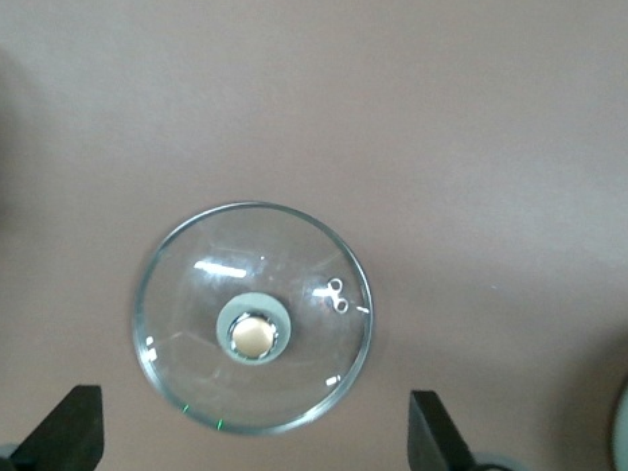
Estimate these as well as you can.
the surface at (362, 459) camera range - 56 centimeters
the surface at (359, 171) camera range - 52 centimeters
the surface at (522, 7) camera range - 52 centimeters
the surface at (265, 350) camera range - 46 centimeters
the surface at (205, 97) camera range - 50 centimeters
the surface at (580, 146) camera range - 54 centimeters
